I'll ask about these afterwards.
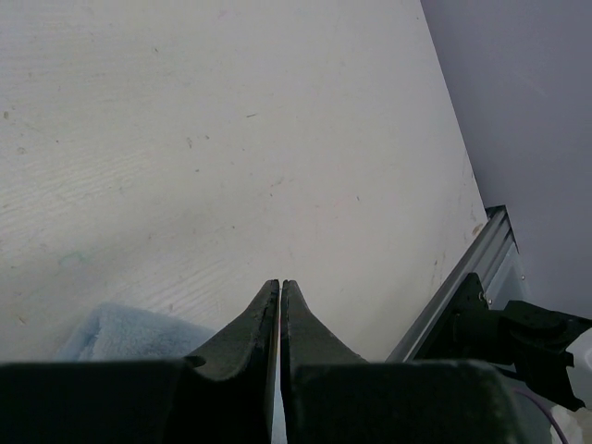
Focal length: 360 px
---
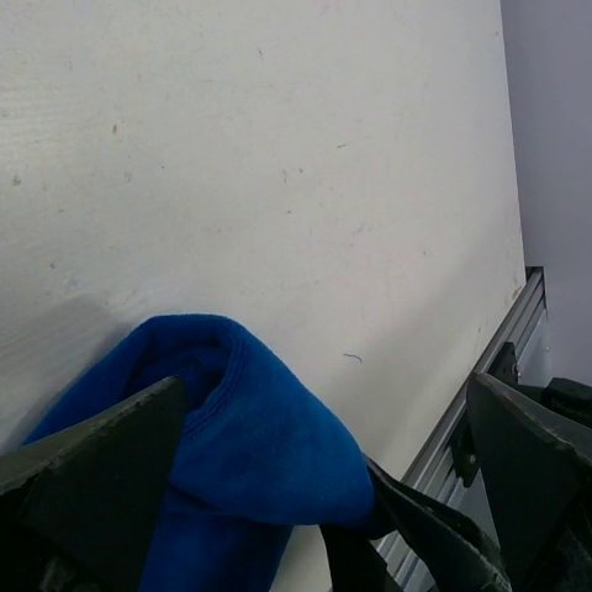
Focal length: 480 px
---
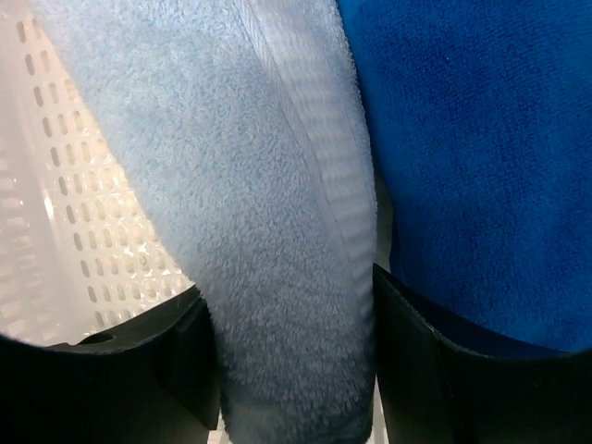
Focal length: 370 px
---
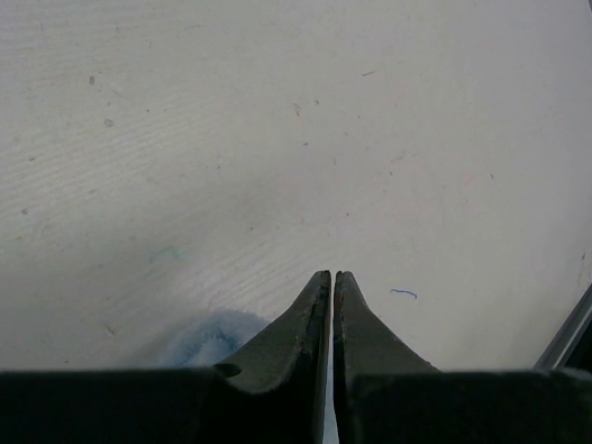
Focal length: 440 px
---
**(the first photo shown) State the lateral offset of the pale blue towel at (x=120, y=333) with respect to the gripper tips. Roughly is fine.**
left: 0.09 m

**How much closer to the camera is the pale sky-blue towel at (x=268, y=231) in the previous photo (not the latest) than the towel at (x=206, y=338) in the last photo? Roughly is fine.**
0.11 m

